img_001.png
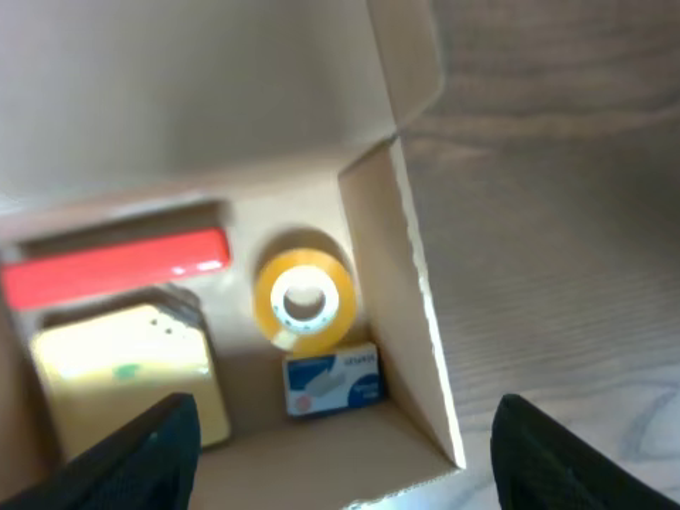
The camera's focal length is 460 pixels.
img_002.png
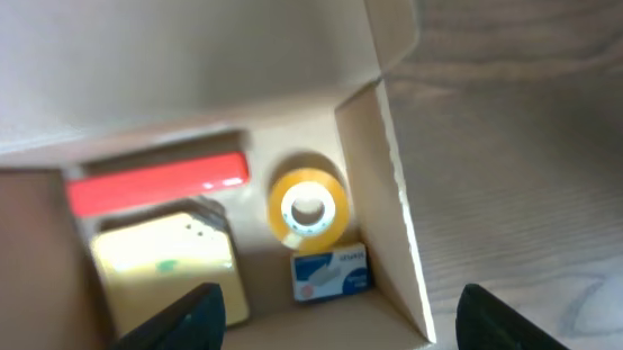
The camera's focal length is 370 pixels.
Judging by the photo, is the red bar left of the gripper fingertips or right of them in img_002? Left.
